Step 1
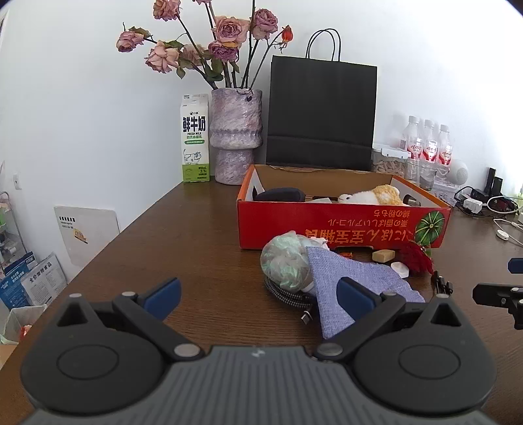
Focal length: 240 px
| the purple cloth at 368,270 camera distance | 26.7 cm |
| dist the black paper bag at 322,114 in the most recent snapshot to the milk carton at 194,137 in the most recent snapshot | 31.7 cm |
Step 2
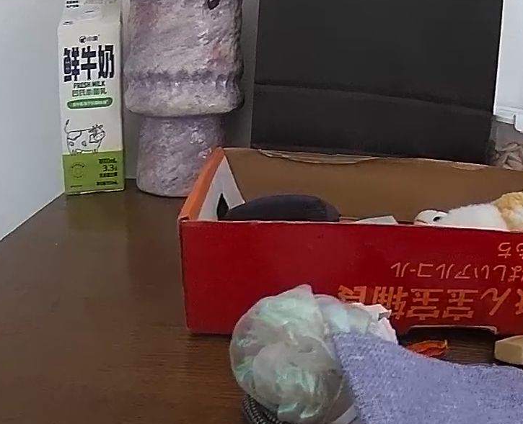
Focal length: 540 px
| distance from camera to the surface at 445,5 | 51.1 cm |
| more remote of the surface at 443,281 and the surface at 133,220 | The surface at 133,220 |
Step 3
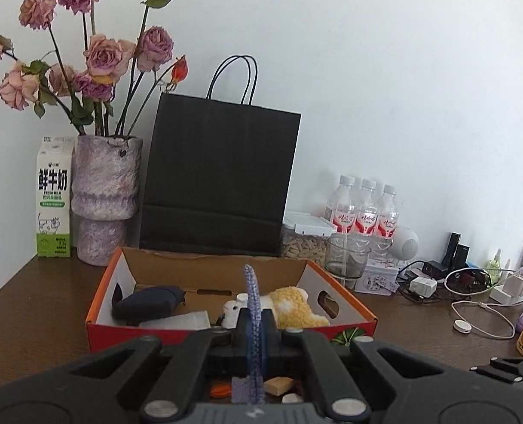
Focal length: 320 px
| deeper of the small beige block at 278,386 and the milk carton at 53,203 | The milk carton |
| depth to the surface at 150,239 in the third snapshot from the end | 35.9 cm |
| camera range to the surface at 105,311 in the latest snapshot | 31.6 cm |
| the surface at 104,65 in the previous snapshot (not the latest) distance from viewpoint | 57.7 cm |
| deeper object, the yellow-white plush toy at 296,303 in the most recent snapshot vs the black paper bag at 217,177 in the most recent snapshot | The black paper bag |
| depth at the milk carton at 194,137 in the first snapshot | 58.0 cm |
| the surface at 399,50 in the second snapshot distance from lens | 53.3 cm |
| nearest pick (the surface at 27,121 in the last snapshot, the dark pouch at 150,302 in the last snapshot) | The dark pouch at 150,302 in the last snapshot |
